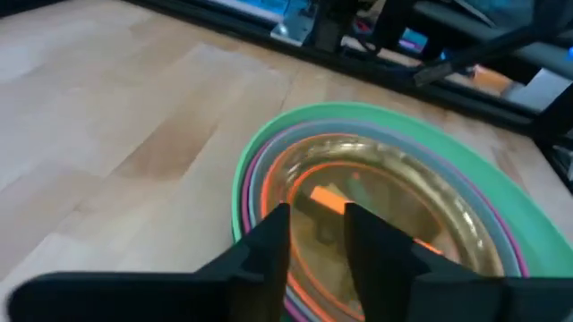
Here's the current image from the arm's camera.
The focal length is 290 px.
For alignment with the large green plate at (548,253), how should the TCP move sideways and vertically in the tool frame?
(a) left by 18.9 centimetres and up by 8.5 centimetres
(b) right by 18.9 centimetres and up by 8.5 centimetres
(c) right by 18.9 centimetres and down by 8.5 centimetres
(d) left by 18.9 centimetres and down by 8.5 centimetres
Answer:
(c)
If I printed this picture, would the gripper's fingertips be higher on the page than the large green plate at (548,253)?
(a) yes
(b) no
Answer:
(a)
